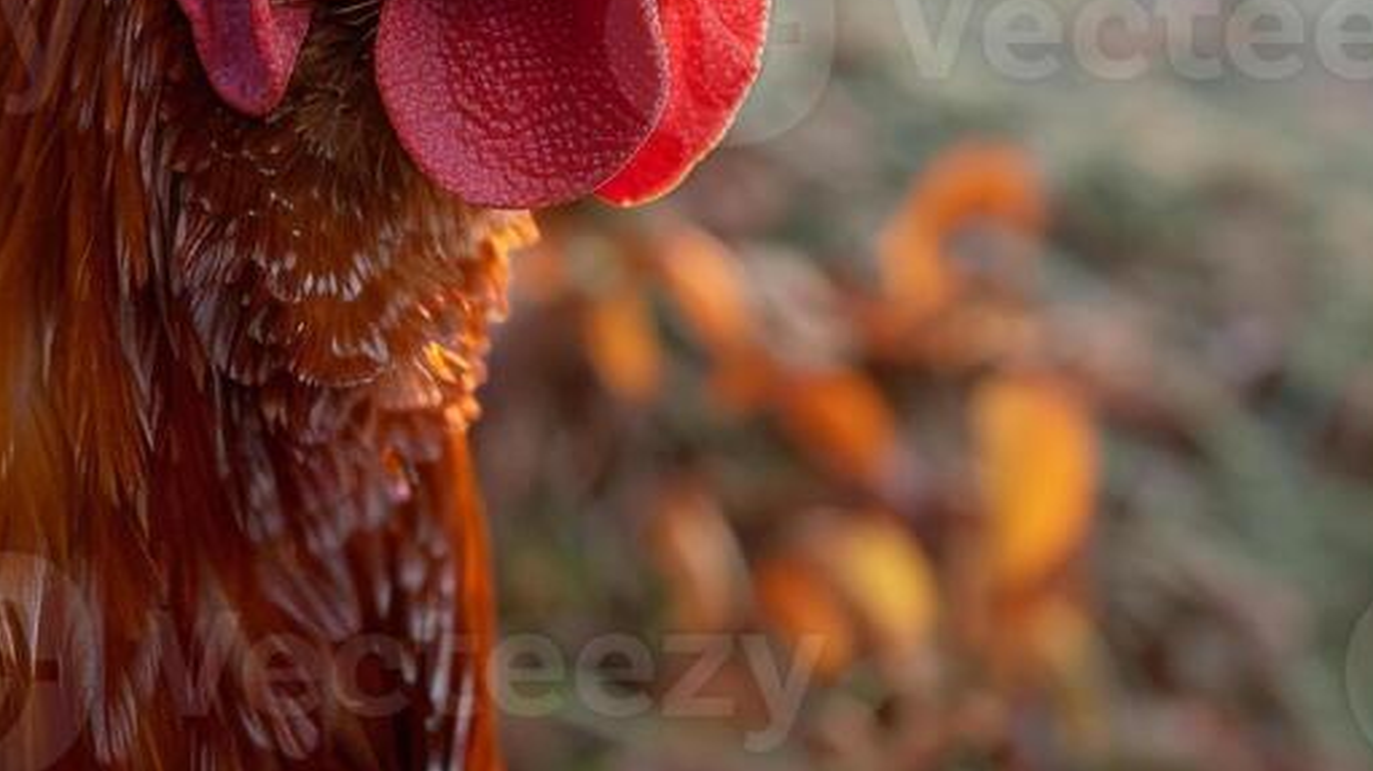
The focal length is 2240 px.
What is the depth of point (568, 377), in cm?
63.0
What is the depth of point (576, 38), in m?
0.23
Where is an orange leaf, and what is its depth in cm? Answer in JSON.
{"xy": [1033, 479], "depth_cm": 57.1}
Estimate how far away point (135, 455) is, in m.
0.22
